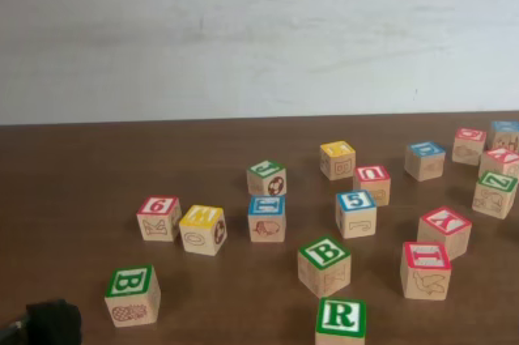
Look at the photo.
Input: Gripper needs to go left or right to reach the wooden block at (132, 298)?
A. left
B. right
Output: A
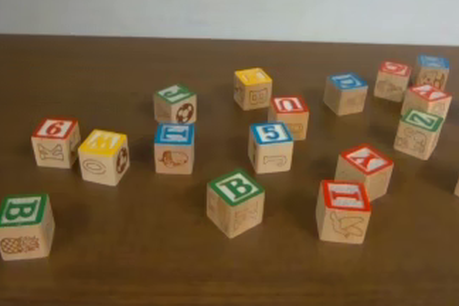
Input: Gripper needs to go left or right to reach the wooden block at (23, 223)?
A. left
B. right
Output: A
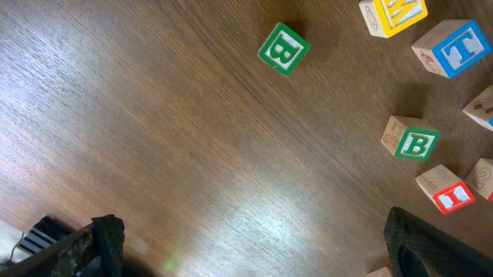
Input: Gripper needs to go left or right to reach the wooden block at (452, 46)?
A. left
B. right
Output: B
